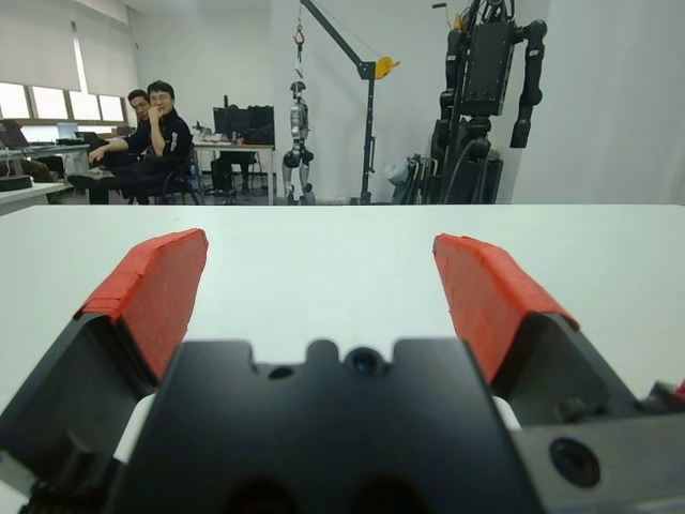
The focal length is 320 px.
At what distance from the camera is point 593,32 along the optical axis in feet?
7.625

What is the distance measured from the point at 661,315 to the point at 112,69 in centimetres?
575.8

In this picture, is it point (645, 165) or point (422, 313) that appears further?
point (645, 165)

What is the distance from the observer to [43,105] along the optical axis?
366.4 cm

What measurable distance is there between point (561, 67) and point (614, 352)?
10.500ft

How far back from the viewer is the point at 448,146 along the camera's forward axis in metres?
2.386

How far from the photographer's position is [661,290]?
345mm

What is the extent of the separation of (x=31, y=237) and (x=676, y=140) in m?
4.016

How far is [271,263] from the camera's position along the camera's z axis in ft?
1.350

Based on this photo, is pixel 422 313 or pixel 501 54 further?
pixel 501 54

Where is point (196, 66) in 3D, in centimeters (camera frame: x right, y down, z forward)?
(-162.9, -262.4, 415.9)

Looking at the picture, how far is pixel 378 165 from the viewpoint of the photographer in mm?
3761

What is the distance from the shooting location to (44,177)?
7.630ft

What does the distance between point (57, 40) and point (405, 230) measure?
16.836 ft

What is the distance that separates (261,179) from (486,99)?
280.5 centimetres

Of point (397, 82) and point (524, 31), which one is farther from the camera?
point (397, 82)

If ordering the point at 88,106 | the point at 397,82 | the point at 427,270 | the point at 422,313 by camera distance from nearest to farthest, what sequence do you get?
1. the point at 422,313
2. the point at 427,270
3. the point at 397,82
4. the point at 88,106

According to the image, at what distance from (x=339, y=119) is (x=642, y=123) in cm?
260.4

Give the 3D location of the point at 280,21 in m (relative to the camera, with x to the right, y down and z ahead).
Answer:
(-0.400, -2.409, 3.119)

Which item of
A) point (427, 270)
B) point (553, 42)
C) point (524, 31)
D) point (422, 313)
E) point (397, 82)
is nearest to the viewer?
point (422, 313)

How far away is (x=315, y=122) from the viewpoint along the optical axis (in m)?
3.504

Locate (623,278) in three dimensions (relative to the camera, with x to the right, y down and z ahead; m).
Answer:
(0.356, 0.011, 0.375)

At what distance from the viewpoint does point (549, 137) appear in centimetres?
267.4
